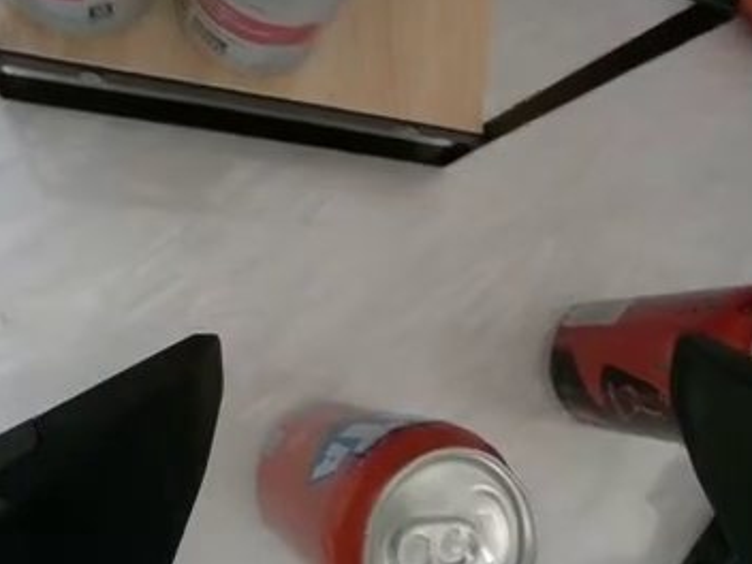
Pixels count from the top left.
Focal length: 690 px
The camera is separated from the upright red Fanta can near (415, 524) by 185 mm.
